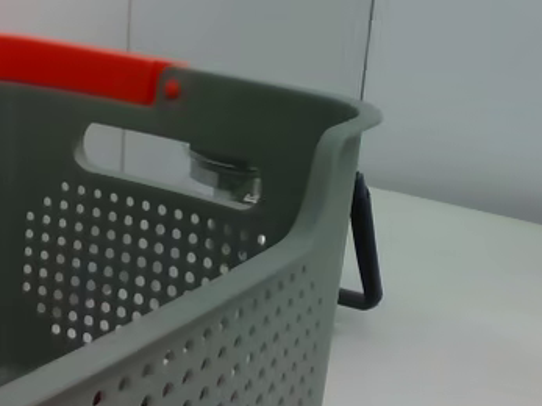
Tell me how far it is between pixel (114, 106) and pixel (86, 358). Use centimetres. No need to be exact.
26 cm
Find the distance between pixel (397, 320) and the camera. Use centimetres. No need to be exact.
68 cm
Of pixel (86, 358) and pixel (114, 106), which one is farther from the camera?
pixel (114, 106)
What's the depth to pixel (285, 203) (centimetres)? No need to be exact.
45 cm
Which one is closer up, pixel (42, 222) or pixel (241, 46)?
pixel (42, 222)
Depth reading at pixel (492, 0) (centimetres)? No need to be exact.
93 cm
